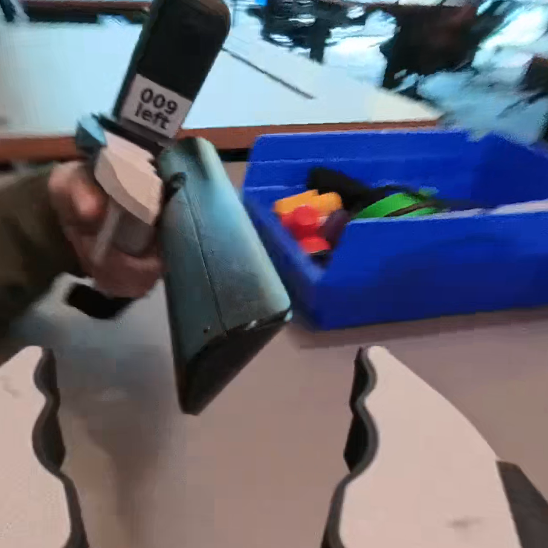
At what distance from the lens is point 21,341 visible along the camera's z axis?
36.2cm

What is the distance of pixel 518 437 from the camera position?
1.112 feet

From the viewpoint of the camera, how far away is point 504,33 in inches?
216.40

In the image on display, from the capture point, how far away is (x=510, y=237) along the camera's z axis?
42.6cm

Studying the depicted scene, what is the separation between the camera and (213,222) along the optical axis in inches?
6.93

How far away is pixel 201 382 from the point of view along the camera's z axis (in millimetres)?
131

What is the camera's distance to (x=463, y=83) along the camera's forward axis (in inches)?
214.56

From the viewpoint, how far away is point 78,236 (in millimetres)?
300

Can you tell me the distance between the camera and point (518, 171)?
0.594 m
